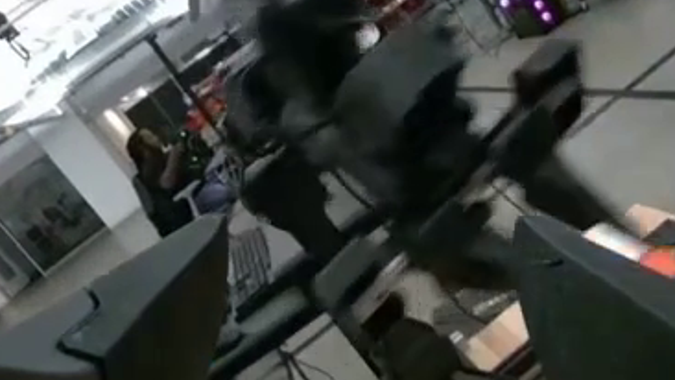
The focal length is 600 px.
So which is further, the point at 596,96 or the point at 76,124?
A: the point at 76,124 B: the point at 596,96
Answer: A
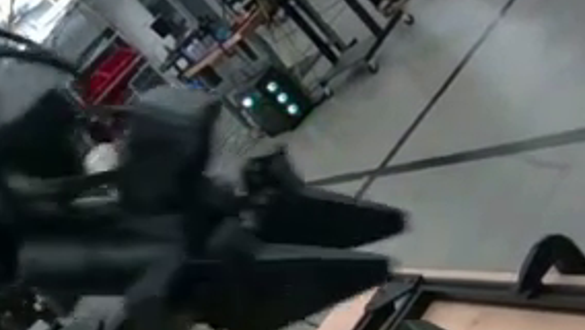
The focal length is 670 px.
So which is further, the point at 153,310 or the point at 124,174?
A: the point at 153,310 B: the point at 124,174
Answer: B
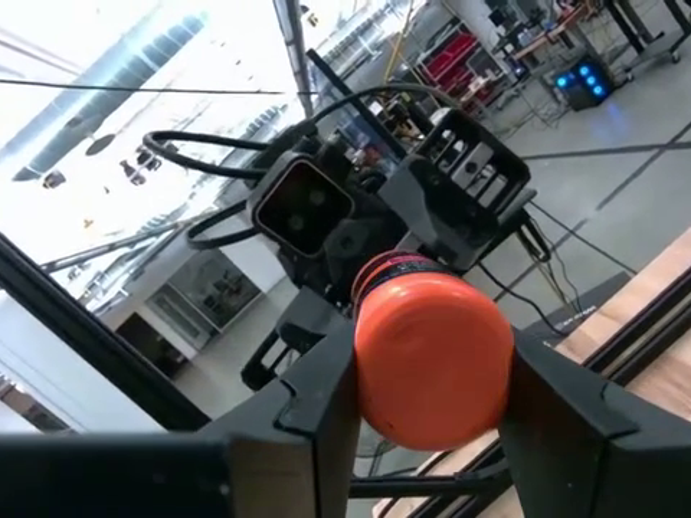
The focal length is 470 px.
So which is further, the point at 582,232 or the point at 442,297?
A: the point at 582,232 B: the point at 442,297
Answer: A
